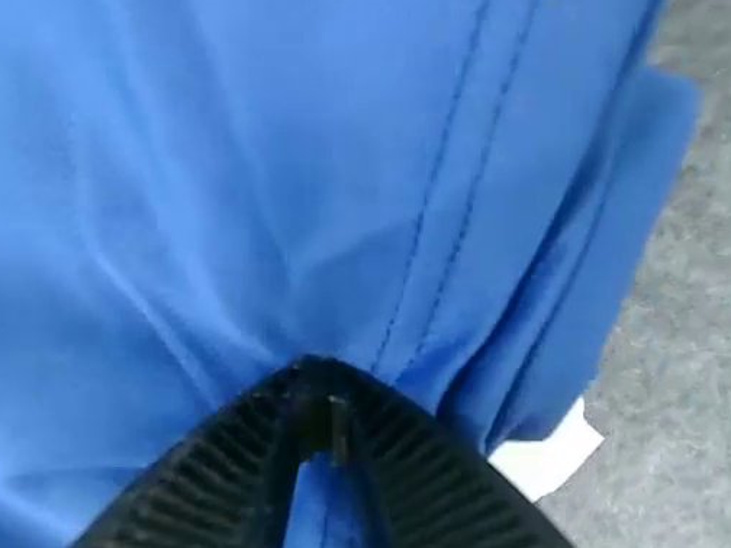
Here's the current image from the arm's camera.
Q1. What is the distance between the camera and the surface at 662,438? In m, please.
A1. 0.186

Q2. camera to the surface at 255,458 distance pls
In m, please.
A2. 0.103

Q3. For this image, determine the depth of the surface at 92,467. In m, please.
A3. 0.158

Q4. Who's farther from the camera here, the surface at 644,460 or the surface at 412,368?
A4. surface at 644,460

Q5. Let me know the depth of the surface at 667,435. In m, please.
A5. 0.186

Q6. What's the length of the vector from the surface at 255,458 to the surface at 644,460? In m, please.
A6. 0.132

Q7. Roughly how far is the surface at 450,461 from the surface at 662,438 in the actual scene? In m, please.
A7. 0.112

